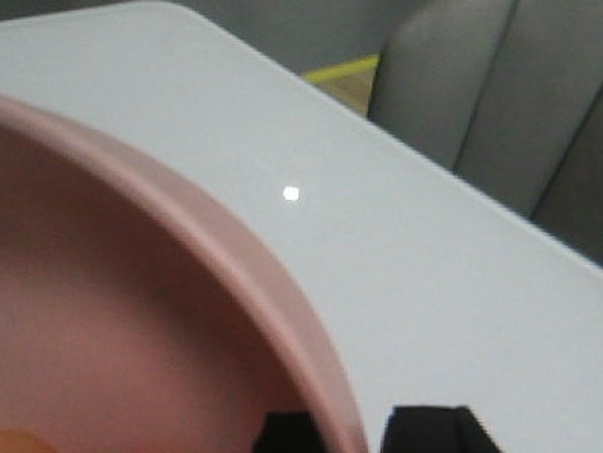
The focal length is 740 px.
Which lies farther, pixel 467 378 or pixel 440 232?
pixel 440 232

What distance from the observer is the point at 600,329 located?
56.7cm

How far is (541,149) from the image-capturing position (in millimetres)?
900

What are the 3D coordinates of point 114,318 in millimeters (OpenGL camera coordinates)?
(-36, -18, -145)

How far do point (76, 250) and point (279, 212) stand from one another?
0.48 meters

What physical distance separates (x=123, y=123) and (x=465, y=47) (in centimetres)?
41.6

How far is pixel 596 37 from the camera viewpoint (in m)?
0.86

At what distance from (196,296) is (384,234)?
1.628 ft

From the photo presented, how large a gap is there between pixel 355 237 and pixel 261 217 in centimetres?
7.8

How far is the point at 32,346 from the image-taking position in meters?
0.15

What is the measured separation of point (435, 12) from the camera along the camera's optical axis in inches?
34.33

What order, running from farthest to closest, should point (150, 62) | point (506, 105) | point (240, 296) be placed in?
point (506, 105), point (150, 62), point (240, 296)

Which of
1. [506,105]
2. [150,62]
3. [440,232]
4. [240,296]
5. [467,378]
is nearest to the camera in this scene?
[240,296]

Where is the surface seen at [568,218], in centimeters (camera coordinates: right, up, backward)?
(33.1, 1.0, -89.9)

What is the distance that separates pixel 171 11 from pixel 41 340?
81.7 cm

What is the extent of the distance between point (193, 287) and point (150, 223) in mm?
14

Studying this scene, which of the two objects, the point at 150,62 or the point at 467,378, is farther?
the point at 150,62

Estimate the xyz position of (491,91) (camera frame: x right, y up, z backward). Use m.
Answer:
(0.231, 0.164, -0.897)

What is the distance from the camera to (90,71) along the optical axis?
757 mm

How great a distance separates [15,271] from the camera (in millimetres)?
145

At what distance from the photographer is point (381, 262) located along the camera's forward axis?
0.59 metres

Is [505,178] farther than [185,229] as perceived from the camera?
Yes

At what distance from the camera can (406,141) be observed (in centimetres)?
90.4
